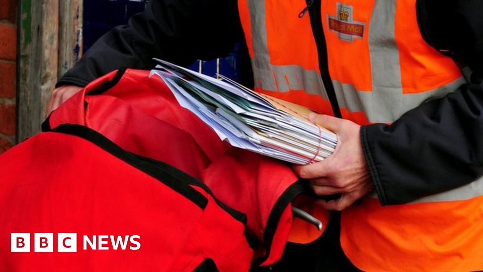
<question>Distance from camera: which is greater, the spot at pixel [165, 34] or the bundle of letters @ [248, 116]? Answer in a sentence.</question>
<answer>Between the spot at pixel [165, 34] and the bundle of letters @ [248, 116], the object deeper in the scene is the spot at pixel [165, 34].</answer>
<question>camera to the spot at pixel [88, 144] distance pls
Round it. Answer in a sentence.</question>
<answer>From the lens, the spot at pixel [88, 144] is about 115 cm away.</answer>
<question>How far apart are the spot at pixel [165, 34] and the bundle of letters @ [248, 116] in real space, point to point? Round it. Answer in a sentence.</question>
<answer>Measured point to point, the spot at pixel [165, 34] and the bundle of letters @ [248, 116] are 34 cm apart.</answer>
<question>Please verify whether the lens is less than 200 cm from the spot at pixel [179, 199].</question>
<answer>yep</answer>
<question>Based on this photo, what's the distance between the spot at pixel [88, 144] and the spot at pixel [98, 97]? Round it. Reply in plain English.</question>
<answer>Straight-line distance, the spot at pixel [88, 144] to the spot at pixel [98, 97]: 15 cm.</answer>
